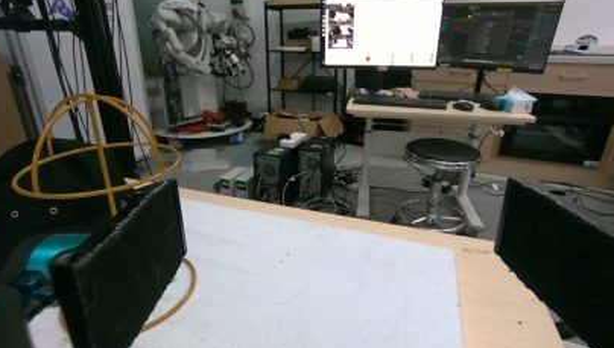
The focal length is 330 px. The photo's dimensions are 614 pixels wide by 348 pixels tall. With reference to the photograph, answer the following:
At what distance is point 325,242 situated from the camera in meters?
0.54

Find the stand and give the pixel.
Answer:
(96, 123)

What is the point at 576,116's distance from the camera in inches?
85.26

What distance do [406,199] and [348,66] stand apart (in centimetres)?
88.8

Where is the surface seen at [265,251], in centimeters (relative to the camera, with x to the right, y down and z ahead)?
(-6.5, 12.0, 51.3)

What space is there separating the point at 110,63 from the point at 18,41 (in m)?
0.91

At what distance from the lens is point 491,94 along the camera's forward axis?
168.2 centimetres

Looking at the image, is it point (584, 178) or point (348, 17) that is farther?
point (584, 178)

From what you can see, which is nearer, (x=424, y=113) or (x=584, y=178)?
(x=424, y=113)

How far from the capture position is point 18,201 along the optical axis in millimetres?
445

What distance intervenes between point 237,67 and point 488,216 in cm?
254.1

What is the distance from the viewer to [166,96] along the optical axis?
314.3 cm

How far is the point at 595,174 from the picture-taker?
7.240 ft

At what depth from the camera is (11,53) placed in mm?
1734

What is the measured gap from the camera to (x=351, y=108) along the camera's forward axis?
1526mm

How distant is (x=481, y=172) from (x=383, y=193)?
35.42 inches

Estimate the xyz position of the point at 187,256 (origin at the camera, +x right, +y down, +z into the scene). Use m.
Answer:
(-0.182, 0.125, 0.500)
